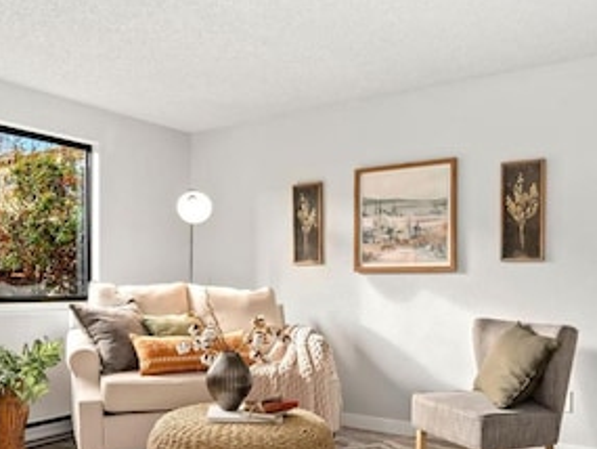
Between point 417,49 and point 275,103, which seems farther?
point 275,103

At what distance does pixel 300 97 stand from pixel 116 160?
1.47 meters

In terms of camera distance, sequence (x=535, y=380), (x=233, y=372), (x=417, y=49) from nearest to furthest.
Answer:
(x=233, y=372) → (x=535, y=380) → (x=417, y=49)

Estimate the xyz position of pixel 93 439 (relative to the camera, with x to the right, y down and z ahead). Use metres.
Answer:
(-1.06, 1.11, 3.22)

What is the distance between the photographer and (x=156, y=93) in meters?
4.54

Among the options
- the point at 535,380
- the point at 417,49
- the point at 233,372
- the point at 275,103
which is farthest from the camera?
the point at 275,103

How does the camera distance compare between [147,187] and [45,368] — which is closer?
[45,368]

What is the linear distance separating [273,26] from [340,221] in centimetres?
167

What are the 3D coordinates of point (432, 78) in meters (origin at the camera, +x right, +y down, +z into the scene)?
(0.83, -0.89, 4.33)

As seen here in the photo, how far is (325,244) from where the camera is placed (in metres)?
4.82

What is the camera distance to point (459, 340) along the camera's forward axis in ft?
13.8

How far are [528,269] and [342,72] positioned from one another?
164cm

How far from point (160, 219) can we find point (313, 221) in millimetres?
1289

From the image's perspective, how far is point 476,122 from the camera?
429 centimetres

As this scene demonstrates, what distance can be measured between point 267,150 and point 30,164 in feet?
5.68

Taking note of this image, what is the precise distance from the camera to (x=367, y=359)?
4.57m

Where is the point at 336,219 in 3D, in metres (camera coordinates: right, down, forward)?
(0.26, -0.02, 4.79)

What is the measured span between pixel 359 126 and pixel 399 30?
1.25 metres

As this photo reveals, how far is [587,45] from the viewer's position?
3776 mm

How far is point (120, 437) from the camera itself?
3294mm

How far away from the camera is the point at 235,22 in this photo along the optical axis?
341 centimetres

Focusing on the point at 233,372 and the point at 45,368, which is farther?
the point at 45,368

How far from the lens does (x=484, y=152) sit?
13.9ft
